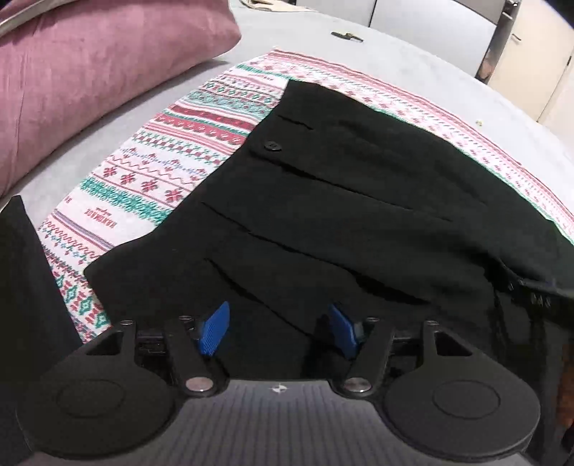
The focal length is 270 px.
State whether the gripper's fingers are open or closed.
Open, with a gap between them.

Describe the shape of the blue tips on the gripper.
The blue tips are narrow and taper to a point.

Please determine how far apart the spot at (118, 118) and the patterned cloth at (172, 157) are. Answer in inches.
About 4.7 inches.

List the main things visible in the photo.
A black garment, a patterned cloth, a pink cushion-like item, a pale surface, a person's fingers and a black gripper with blue tips are visible.

